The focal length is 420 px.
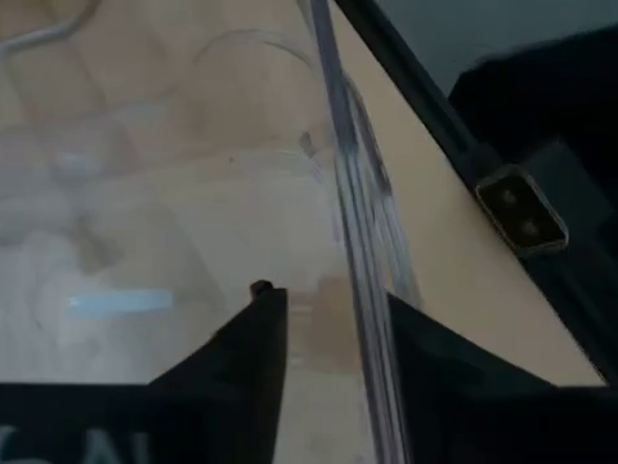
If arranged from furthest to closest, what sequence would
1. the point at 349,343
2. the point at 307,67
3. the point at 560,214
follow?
the point at 307,67 → the point at 349,343 → the point at 560,214

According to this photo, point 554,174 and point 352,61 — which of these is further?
point 352,61

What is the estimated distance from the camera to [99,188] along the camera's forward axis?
240 mm

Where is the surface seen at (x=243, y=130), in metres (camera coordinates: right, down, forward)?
(-0.039, -0.060, 0.247)

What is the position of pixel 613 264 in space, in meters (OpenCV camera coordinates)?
(0.142, 0.015, 0.198)

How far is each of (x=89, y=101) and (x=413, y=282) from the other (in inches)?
8.71

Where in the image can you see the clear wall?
(358, 297)

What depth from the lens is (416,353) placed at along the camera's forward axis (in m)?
0.07

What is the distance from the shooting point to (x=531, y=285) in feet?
0.77

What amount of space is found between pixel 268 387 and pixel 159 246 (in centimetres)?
18.1

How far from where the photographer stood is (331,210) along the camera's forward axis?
0.24 metres

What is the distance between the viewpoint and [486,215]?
0.24 metres

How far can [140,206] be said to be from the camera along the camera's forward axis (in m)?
0.24

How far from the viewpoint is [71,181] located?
0.24 metres

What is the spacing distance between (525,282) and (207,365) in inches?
8.61

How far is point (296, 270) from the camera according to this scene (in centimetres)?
23.4

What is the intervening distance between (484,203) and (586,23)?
0.466 ft

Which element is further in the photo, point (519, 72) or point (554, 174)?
point (519, 72)
